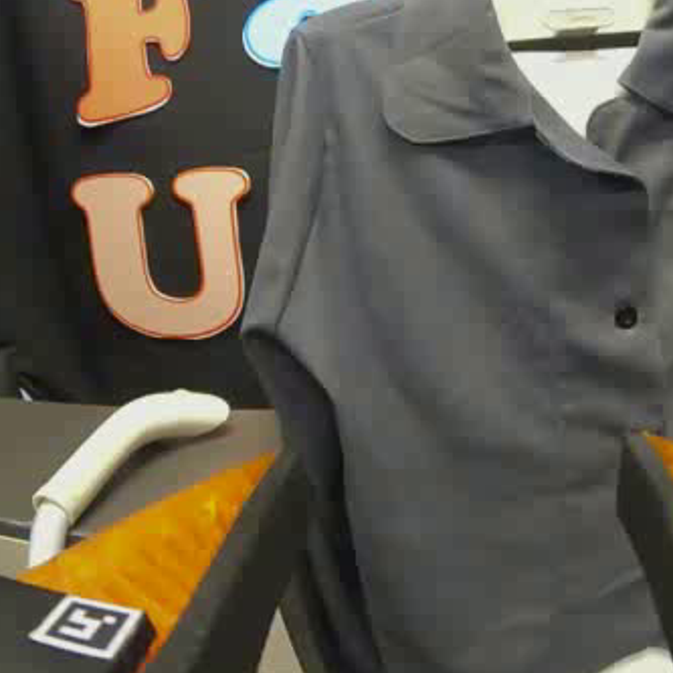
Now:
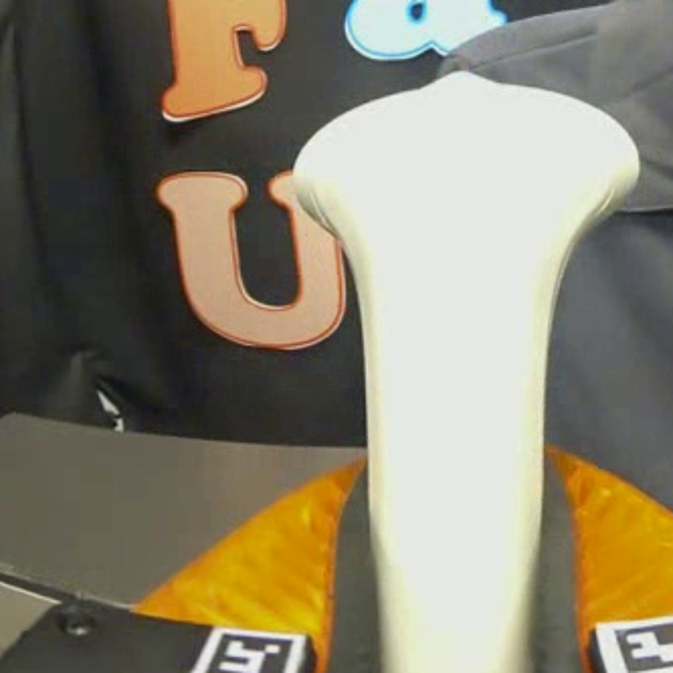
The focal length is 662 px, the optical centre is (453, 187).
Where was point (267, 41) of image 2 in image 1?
[173, 52]
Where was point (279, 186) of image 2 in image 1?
[183, 185]
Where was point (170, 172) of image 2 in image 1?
[84, 174]
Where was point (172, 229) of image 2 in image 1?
[85, 226]
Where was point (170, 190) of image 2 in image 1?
[84, 191]
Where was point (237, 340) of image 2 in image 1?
[144, 332]
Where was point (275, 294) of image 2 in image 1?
[179, 286]
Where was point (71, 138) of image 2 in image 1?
out of view
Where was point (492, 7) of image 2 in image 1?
hidden
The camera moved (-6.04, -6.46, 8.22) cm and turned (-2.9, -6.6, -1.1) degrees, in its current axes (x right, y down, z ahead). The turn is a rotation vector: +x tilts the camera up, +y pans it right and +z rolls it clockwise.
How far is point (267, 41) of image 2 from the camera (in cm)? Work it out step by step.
Match in image 1: (173, 52)
Lens distortion: too large to triangulate
Depth by eye ≈ 100.6 cm
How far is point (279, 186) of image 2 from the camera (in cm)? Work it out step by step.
Match in image 1: (183, 185)
Lens distortion: too large to triangulate
Depth by eye ≈ 101.0 cm
